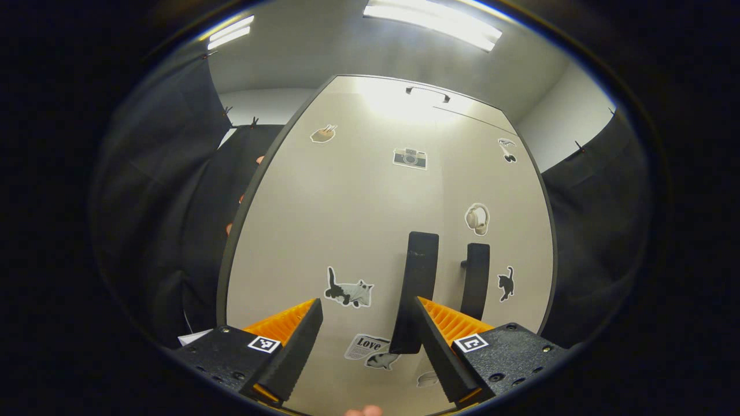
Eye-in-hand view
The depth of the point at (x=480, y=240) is 21 cm.
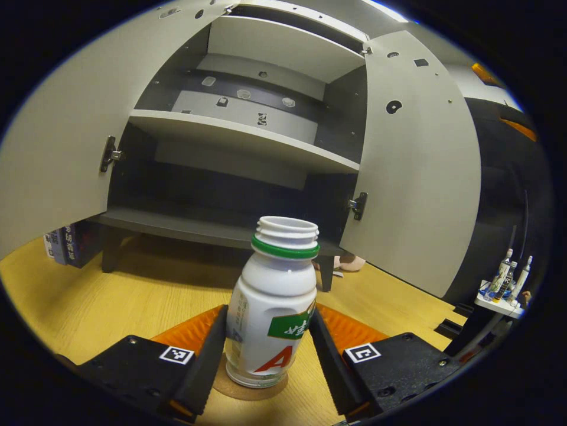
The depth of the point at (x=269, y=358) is 9 cm.
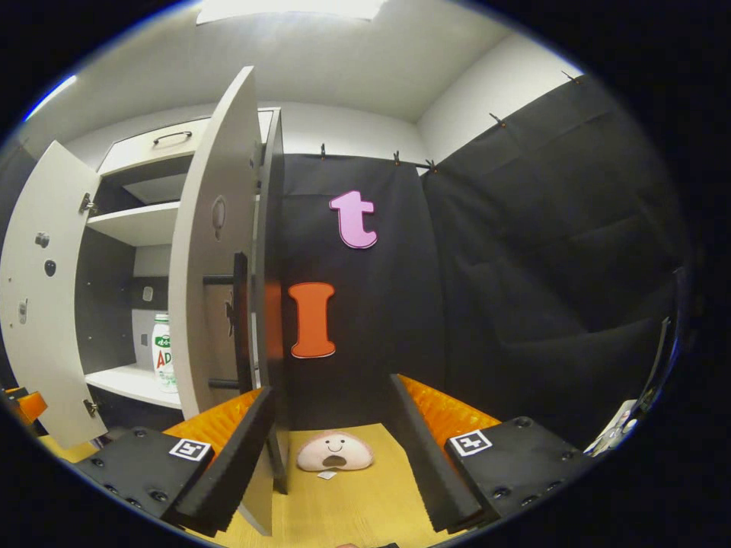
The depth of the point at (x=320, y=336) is 84 cm.
